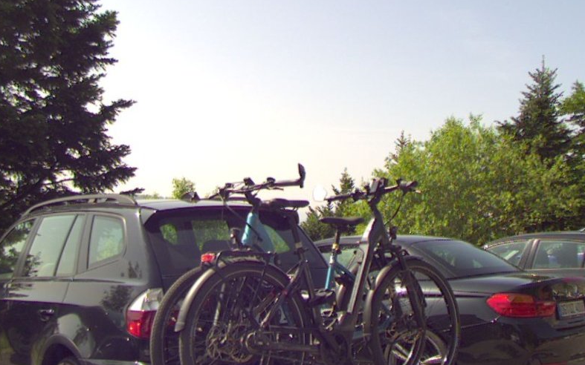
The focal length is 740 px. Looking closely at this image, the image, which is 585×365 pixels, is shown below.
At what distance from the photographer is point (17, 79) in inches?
459

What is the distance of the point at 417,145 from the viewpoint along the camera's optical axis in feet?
101

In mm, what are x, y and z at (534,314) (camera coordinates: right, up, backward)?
(1815, -969, -5795)

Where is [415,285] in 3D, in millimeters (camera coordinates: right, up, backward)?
(657, -547, -4089)

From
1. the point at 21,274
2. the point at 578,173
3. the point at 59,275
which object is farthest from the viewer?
the point at 578,173

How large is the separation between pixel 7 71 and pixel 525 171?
2473 centimetres

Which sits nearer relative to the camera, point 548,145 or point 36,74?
point 36,74

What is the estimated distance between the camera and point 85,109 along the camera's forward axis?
449 inches

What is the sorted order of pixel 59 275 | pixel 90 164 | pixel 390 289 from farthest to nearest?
1. pixel 90 164
2. pixel 59 275
3. pixel 390 289

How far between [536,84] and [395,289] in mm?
30044

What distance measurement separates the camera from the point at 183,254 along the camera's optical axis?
12.9ft

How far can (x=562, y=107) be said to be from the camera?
3141 cm

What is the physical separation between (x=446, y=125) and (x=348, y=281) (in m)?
27.5

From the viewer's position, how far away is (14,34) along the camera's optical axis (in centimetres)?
1059

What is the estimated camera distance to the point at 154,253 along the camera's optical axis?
13.3 feet

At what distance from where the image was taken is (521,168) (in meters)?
28.3

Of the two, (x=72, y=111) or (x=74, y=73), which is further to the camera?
(x=74, y=73)

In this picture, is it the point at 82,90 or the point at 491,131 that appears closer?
the point at 82,90

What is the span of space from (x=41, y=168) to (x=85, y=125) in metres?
2.03

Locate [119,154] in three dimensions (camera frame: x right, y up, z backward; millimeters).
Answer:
(-2856, 432, -11891)

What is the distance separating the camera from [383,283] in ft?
13.0

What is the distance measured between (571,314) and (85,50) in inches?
361

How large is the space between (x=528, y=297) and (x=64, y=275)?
139 inches
